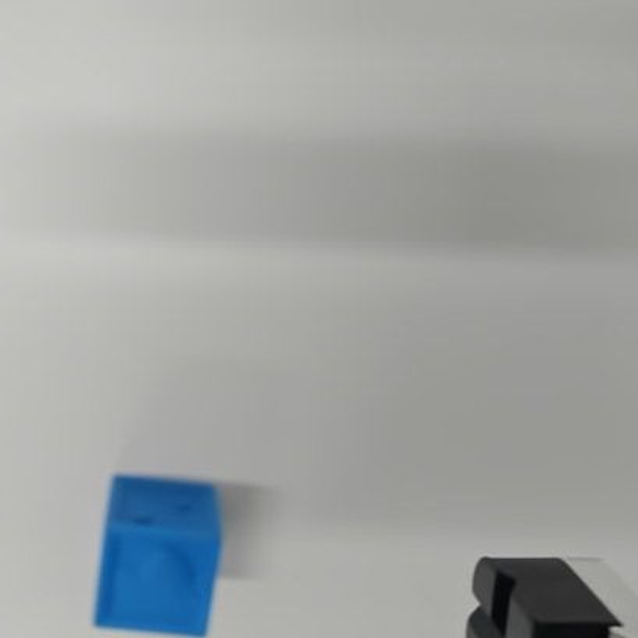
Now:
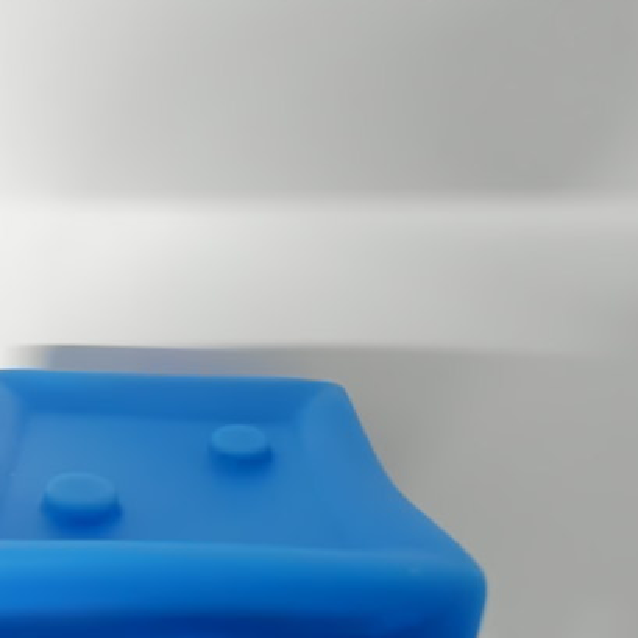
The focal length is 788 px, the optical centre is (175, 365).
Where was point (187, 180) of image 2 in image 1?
[170, 429]
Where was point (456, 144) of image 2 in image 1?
[248, 423]
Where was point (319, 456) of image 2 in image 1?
[200, 515]
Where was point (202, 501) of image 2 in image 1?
[170, 526]
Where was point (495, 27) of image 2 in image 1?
[258, 394]
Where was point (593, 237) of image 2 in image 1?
[289, 449]
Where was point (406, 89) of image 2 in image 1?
[233, 409]
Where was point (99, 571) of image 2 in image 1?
[149, 541]
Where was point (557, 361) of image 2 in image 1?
[280, 484]
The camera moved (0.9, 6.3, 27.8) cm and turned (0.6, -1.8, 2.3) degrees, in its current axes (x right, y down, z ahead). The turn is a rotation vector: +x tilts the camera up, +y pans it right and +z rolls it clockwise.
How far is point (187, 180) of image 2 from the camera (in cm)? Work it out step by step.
Match in image 1: (170, 429)
Lens distortion: small
Without the rotation = (170, 429) rotated by (-0.6, 1.8, -2.3) degrees = (198, 437)
Shift in y = 437 - 180 = 257 px
Pixels from centre = 437 - 365 = 72 px
Depth = (focal length · move down - pixels from centre · move ahead) / shift = (788 · 6.3 - 72 · 27.8) / 257 = (4964.4 - 2001.6) / 257 = 2962.8 / 257 = 11.5 cm
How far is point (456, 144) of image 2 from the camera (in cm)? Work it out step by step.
Match in image 1: (248, 423)
Lens distortion: small
Without the rotation = (248, 423) rotated by (-0.6, 1.8, -2.3) degrees = (276, 428)
Shift in y = 428 - 144 = 284 px
Pixels from centre = 428 - 365 = 63 px
Depth = (focal length · move down - pixels from centre · move ahead) / shift = (788 · 6.3 - 63 · 27.8) / 284 = (4964.4 - 1751.4) / 284 = 3213 / 284 = 11.3 cm
